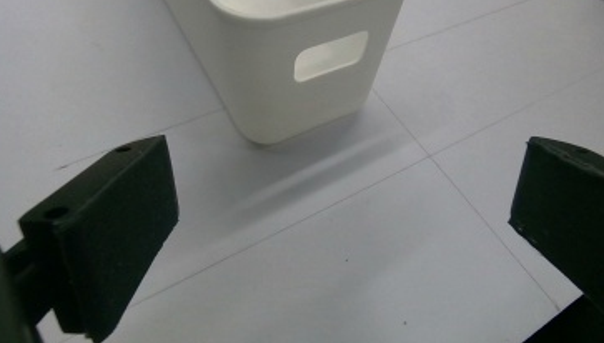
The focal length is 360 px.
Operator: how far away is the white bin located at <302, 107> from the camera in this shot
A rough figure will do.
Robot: I'd estimate 201 millimeters.
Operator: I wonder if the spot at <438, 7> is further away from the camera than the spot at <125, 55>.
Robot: yes
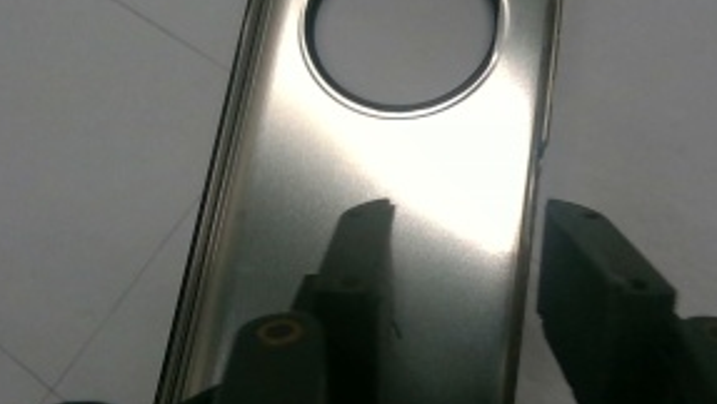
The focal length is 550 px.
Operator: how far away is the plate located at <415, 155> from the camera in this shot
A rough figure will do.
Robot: I'd estimate 141 millimeters.
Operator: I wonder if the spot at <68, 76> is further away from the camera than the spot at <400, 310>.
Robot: yes
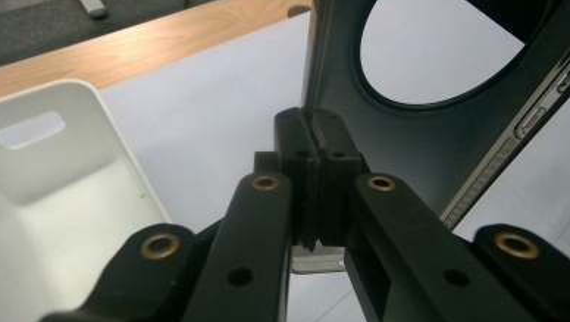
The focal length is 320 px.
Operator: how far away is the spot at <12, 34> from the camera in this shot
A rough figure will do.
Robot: I'd estimate 1142 millimeters.
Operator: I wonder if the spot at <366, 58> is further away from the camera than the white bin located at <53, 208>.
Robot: yes
